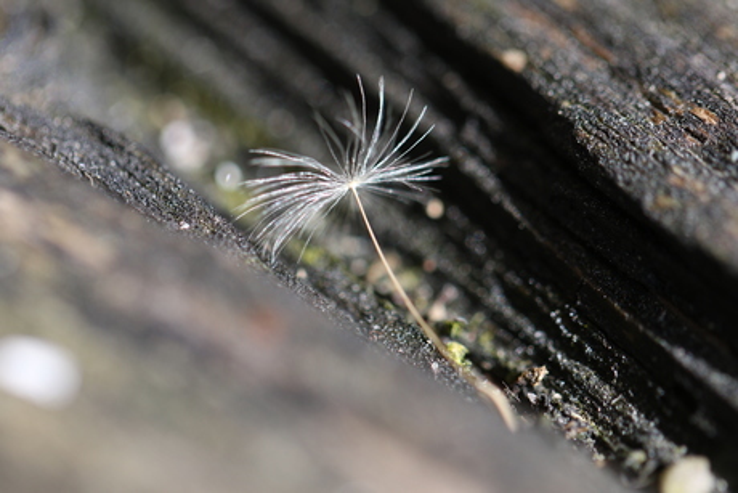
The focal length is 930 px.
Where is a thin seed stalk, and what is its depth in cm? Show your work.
Position in the image: (437, 341)
Edges: (350, 187), (514, 431)
Apparent span = √((514 − 350)² + (431 − 187)²) = 294 px
Actual span ≈ 1.0 cm
Distance = focal length × actual span / apparent span = 930 × 1.0 / 294 = 3.2 cm
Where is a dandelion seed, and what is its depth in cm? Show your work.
Position in the image: (353, 180)
Edges: (318, 119), (514, 427)
Apparent span = √((514 − 318)² + (427 − 119)²) = 365 px
Actual span ≈ 1.5 cm
Distance = focal length × actual span / apparent span = 930 × 1.5 / 365 = 3.8 cm
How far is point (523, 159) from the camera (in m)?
0.036
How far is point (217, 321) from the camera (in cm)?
2.6
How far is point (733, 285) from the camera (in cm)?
2.9
